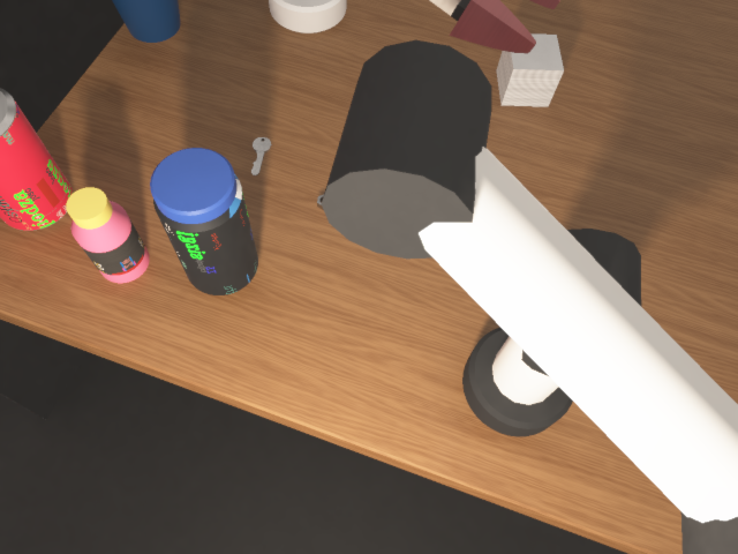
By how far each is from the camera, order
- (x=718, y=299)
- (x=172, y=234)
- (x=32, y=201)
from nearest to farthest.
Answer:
(x=172, y=234)
(x=32, y=201)
(x=718, y=299)

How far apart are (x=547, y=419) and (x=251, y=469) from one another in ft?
3.066

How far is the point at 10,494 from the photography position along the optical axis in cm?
121.4

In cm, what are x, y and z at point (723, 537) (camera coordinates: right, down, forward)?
(14.6, 10.7, 24.7)

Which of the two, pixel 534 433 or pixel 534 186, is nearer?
pixel 534 433

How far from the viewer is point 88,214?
1.493 feet

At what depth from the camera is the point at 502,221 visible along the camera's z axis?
0.804 ft

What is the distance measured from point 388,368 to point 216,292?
6.37 inches

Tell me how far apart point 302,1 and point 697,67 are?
0.455m

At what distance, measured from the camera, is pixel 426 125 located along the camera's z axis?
237 mm

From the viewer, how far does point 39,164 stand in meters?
0.502

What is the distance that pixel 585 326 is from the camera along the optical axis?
245 mm

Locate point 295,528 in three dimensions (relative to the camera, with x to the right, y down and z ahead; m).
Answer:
(-0.148, 0.506, 1.211)

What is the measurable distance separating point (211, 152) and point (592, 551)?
116.1cm

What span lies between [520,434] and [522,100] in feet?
1.176

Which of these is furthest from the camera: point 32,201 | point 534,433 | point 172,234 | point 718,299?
point 718,299

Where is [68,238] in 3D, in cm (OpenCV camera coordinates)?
(-27.5, -3.5, 54.9)

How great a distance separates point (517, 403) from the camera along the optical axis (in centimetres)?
46.3

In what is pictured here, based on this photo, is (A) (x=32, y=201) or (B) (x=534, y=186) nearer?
(A) (x=32, y=201)

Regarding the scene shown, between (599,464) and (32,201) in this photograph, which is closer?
(599,464)

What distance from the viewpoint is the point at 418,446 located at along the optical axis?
479 millimetres

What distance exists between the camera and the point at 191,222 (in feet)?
1.387

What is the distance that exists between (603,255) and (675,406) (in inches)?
4.65
